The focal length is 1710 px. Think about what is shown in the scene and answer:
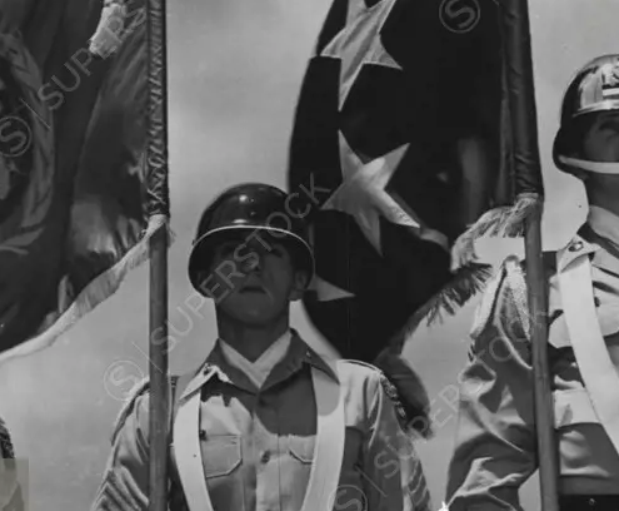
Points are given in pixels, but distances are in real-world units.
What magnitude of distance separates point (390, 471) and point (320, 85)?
5.80 ft

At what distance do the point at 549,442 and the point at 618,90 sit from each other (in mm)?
1310

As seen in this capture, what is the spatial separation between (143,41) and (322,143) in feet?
2.75

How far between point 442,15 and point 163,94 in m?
1.18

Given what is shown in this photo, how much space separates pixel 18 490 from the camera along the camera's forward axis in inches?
242

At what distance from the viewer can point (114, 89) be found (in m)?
6.92

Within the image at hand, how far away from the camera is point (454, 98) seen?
6852mm

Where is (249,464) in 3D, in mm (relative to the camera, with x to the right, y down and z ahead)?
(-210, 726, 6018)

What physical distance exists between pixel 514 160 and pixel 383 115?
62 cm

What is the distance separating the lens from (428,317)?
22.2 ft

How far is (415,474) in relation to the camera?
6.11 meters

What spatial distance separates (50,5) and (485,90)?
1858mm

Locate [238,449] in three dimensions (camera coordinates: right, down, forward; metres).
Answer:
(-0.25, 0.68, 6.04)

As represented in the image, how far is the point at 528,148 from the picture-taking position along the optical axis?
21.4 feet

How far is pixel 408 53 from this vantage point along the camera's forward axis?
22.7 feet

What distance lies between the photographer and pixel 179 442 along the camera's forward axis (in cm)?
608

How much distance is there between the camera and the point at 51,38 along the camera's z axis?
280 inches

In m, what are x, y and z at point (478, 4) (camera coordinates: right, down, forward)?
(0.68, -1.01, 6.89)
